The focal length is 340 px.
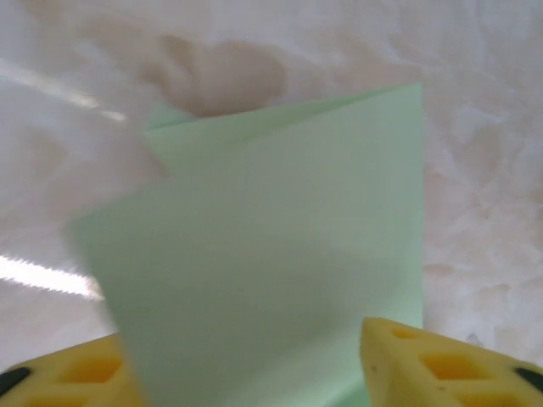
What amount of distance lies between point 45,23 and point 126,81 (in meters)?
0.02

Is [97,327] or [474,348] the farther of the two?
[97,327]

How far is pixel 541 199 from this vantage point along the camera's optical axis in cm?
15.3

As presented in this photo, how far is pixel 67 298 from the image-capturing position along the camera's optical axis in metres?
0.11

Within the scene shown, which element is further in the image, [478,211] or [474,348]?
[478,211]

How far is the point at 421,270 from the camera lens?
143mm

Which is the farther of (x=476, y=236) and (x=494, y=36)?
(x=476, y=236)

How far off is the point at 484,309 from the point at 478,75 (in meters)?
0.11

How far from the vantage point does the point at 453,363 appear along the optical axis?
7.0 centimetres

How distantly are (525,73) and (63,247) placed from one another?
184mm

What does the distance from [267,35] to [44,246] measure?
0.10 m

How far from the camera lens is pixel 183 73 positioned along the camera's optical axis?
101 mm

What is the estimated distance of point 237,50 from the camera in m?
0.10

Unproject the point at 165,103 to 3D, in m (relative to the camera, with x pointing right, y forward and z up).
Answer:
(-0.033, 0.102, 0.032)

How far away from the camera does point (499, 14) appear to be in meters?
0.12

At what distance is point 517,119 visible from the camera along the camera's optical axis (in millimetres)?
139

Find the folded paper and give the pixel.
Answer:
(280, 246)

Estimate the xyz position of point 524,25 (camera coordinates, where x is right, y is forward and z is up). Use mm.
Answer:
(98, 129, 71)
